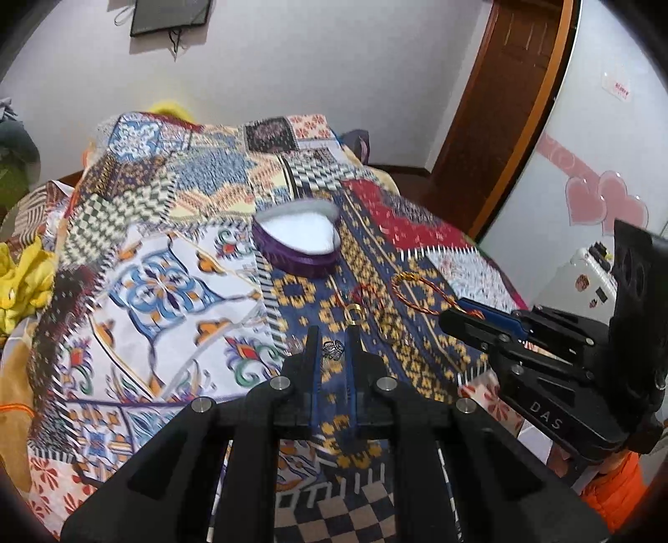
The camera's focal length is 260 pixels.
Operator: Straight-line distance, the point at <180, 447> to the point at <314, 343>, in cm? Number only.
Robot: 6.7
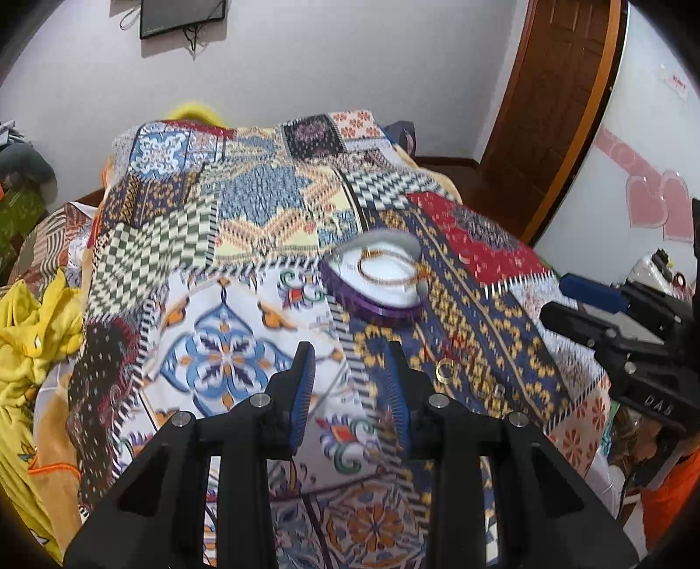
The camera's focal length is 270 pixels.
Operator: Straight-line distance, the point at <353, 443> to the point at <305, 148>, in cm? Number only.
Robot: 65.2
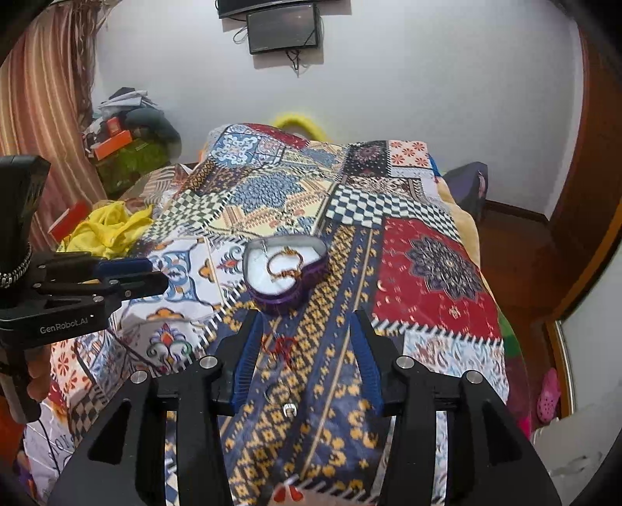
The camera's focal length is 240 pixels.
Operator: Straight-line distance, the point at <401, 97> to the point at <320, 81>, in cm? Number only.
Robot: 45.8
